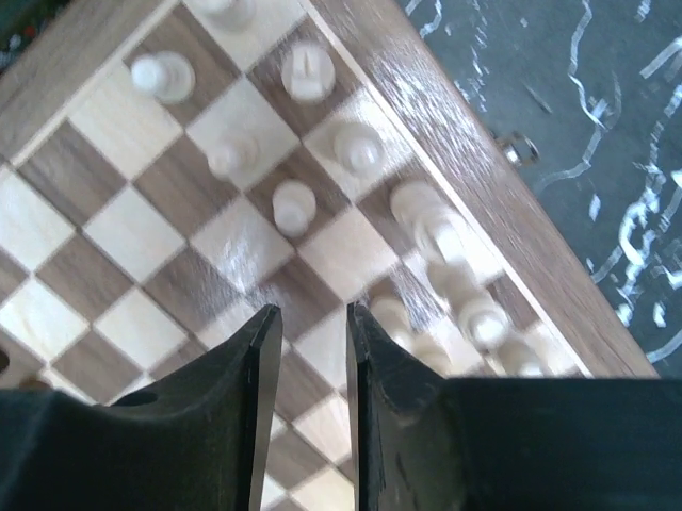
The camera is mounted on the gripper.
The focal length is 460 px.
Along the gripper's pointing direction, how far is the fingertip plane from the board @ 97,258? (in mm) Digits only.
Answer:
37
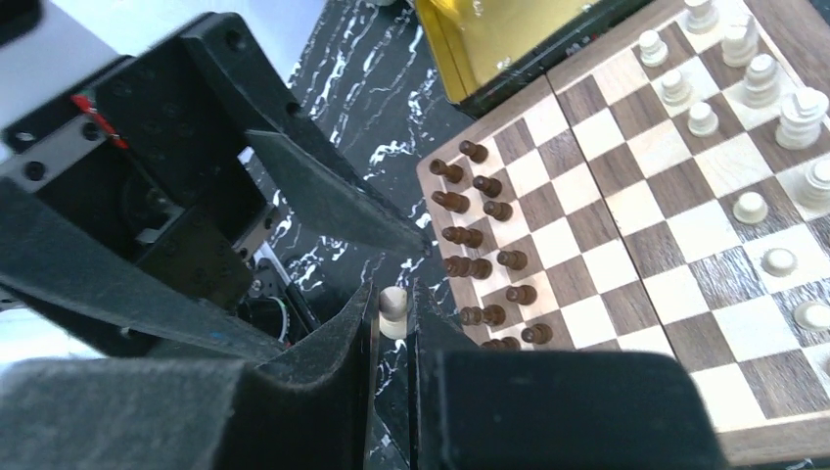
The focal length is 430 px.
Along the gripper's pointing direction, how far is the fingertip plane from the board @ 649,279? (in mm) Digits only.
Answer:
71
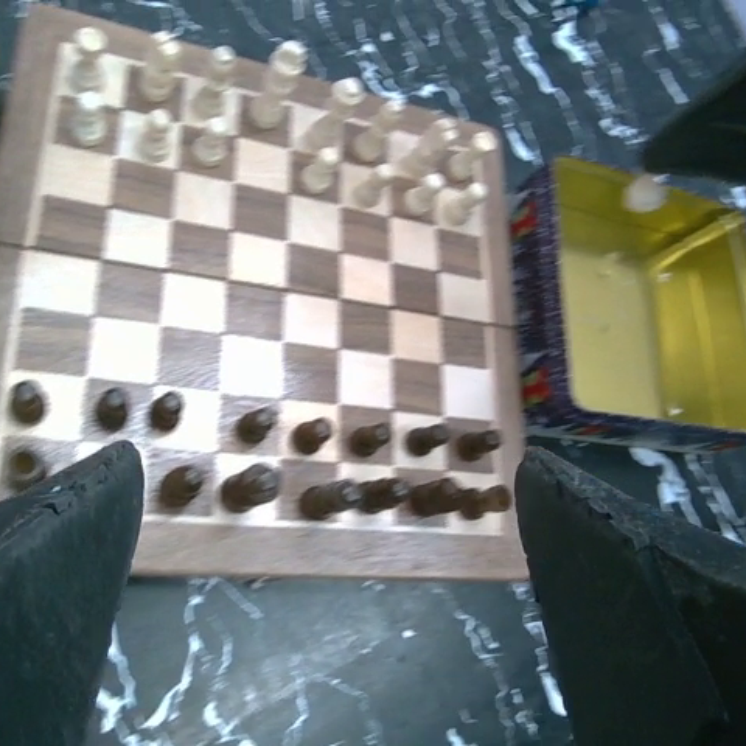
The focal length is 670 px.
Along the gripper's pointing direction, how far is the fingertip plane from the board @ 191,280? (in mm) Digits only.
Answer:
170
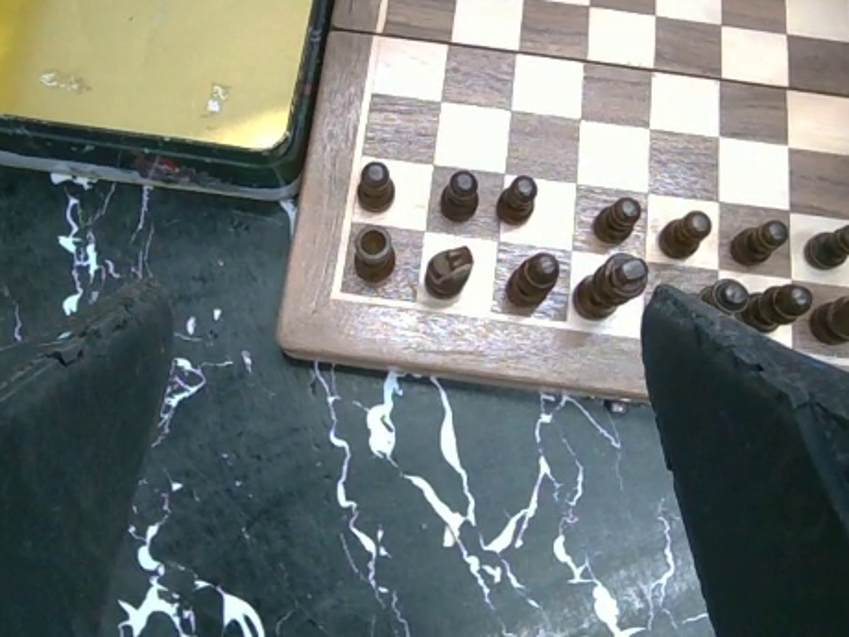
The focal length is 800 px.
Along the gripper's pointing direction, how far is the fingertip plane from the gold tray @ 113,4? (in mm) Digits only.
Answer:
239
